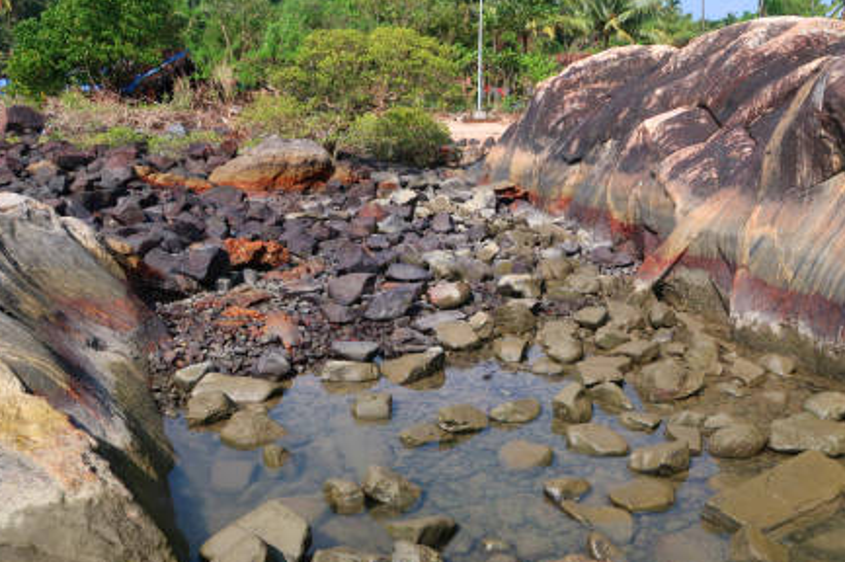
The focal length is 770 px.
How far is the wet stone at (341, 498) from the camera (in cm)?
594.1
